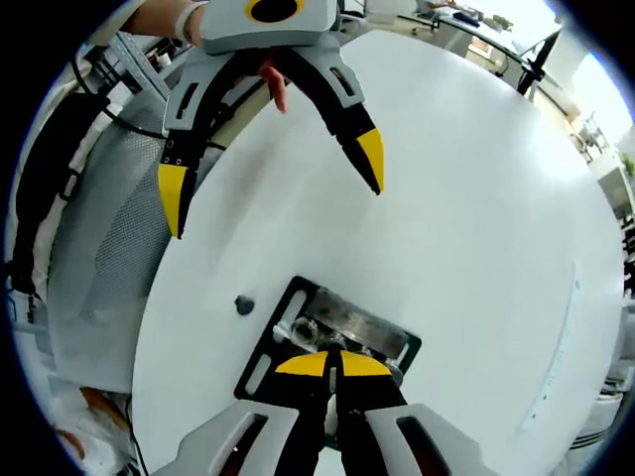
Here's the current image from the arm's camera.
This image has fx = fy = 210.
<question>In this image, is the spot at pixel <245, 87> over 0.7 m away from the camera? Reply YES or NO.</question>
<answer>YES</answer>
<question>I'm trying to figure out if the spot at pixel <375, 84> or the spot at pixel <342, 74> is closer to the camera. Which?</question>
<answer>the spot at pixel <342, 74></answer>
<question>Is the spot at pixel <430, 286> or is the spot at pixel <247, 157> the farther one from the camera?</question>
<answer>the spot at pixel <247, 157></answer>
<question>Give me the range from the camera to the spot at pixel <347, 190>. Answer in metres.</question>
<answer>approx. 0.209 m</answer>
